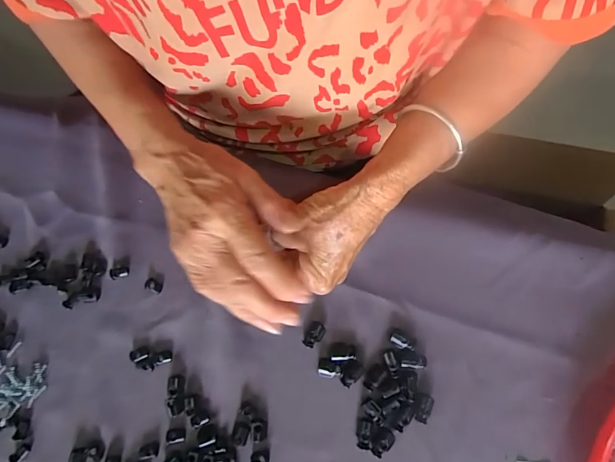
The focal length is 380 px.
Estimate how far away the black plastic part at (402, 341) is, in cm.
31.5
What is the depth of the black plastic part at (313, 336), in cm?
31.6
